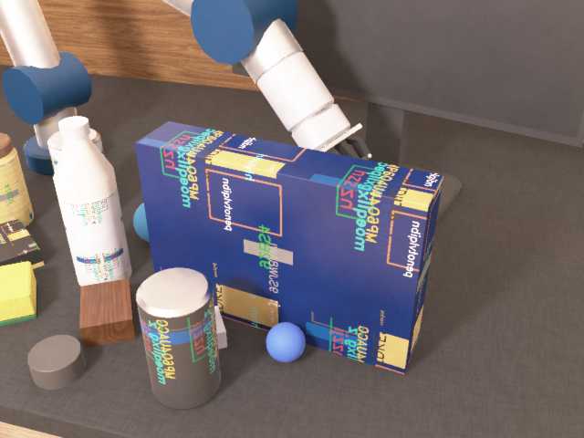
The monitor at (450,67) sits 76.5 centimetres from the camera.
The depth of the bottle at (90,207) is 65.1 centimetres.
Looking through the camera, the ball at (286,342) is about 59.3 centimetres away.
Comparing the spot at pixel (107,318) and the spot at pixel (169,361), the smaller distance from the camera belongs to the spot at pixel (169,361).
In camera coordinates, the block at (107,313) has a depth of 63.7 centimetres.
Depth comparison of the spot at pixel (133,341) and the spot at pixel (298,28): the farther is the spot at pixel (298,28).
